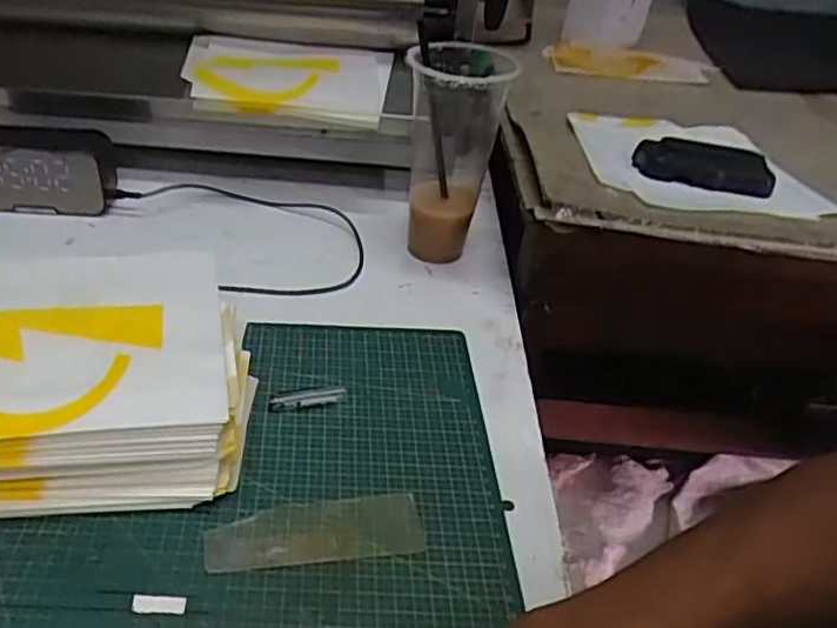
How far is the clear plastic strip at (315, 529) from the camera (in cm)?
40.3
